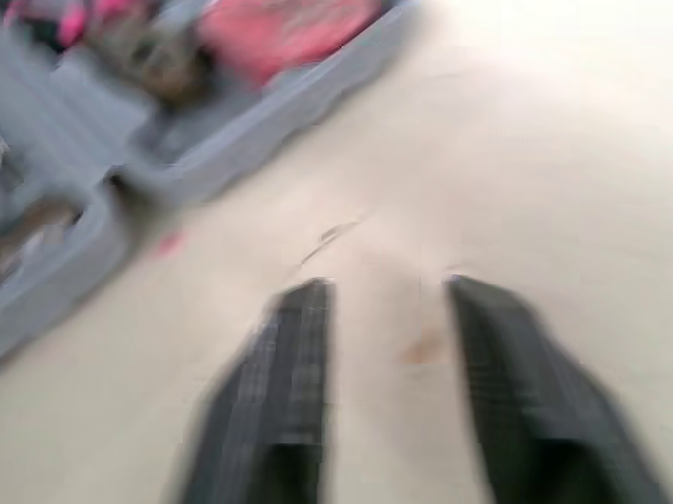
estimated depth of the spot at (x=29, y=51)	17.8 cm
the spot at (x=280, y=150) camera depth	16.7 cm
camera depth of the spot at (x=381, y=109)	16.9 cm
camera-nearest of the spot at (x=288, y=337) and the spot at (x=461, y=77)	The spot at (x=288, y=337)
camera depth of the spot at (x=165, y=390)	13.5 cm
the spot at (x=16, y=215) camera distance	15.2 cm
